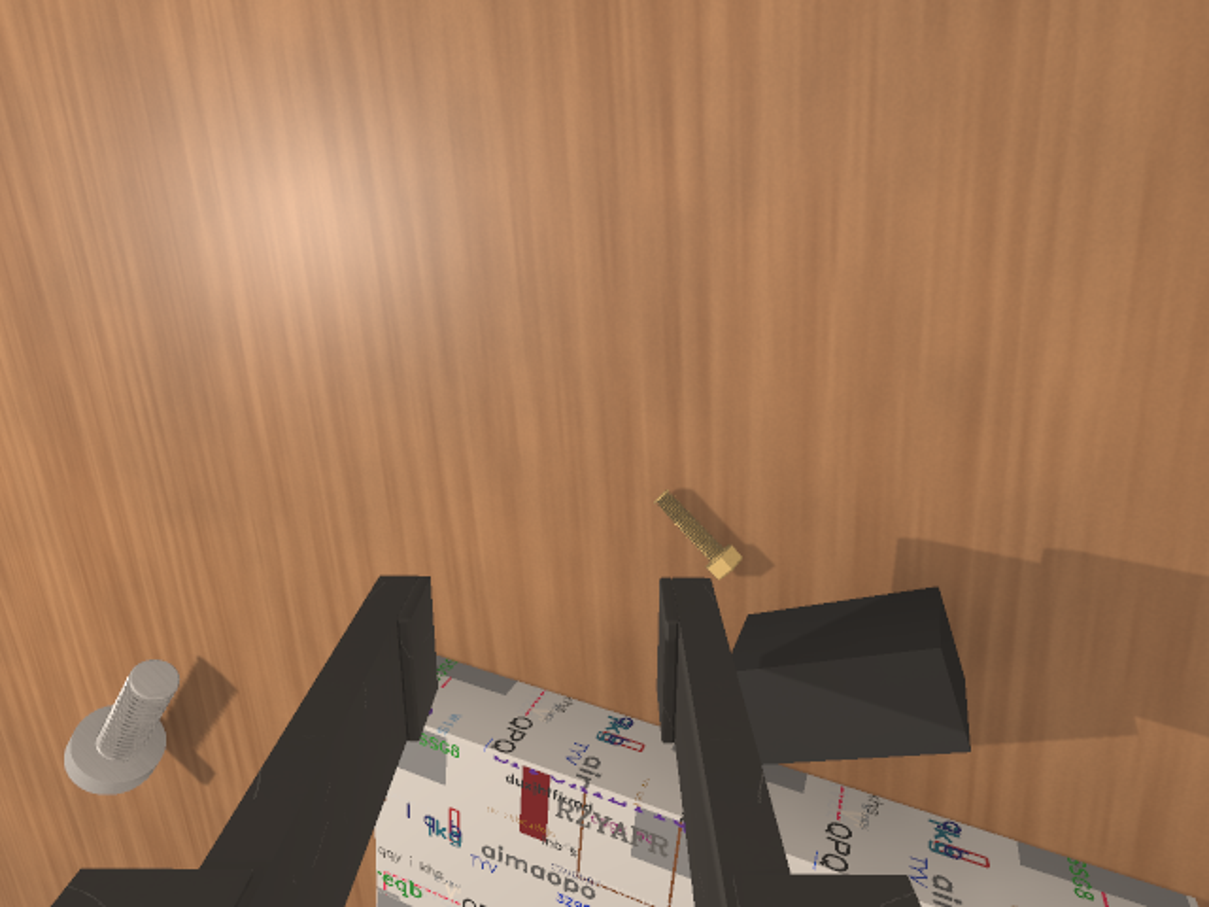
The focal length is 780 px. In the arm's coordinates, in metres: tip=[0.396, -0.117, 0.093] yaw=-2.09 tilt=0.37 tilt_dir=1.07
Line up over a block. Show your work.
Block: pixel (854, 679)
Going straight down, the gripper lands at: (652, 512)
Offset right in the picture ≈ 0.052 m
Offset up in the picture ≈ -0.018 m
Picture right, in the arm's axes = (cos(yaw), sin(yaw)) = (cos(-2.09), sin(-2.09)) = (-0.496, -0.868)
Picture up, in the arm's axes = (-sin(yaw), cos(yaw)) = (0.868, -0.496)
Move = offset right · picture right + offset up · picture up = 0.052 · (-0.496, -0.868) + (-0.018) · (0.868, -0.496) = (-0.041, -0.036) m
Goal = tip + move = (0.396, -0.117) + (-0.041, -0.036) = (0.355, -0.153) m
Distance to move = √((-0.041)² + (-0.036)²) = 0.055 m
Lined up to begin with (within 0.02 m)? 0.055 ≥ 0.02, so no
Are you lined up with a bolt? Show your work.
Bolt: pixel (699, 537)
Going straight down, the gripper lands at: (652, 512)
Offset right in the picture ≈ 0.014 m
Offset up in the picture ≈ -0.002 m
Picture right, in the arm's axes = (cos(yaw), sin(yaw)) = (cos(-2.09), sin(-2.09)) = (-0.496, -0.868)
Picture up, in the arm's axes = (-sin(yaw), cos(yaw)) = (0.868, -0.496)
Move = offset right · picture right + offset up · picture up = 0.014 · (-0.496, -0.868) + (-0.002) · (0.868, -0.496) = (-0.009, -0.011) m
Goal = tip + move = (0.396, -0.117) + (-0.009, -0.011) = (0.387, -0.128) m
Distance to move = √((-0.009)² + (-0.011)²) = 0.014 m
Lined up (within 0.02 m)? 0.014 < 0.02, so yes
